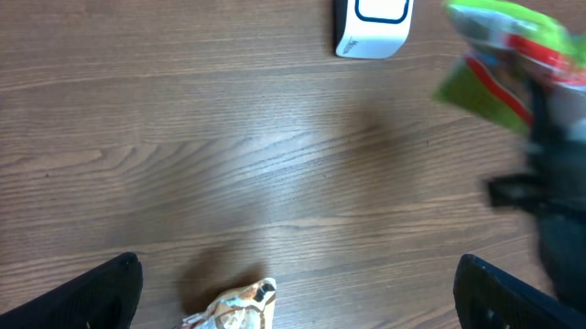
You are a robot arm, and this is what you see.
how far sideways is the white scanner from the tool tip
With respect to the gripper tips, the lateral displacement of the white scanner is 3.9 inches to the right.
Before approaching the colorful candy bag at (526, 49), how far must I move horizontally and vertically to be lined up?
The planar move that aligns the end effector with the colorful candy bag at (526, 49) is 6.2 inches to the right and 2.2 inches up.
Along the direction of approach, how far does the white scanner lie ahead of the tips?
The white scanner lies ahead of the gripper tips, along the gripper axis, by 13.8 inches.
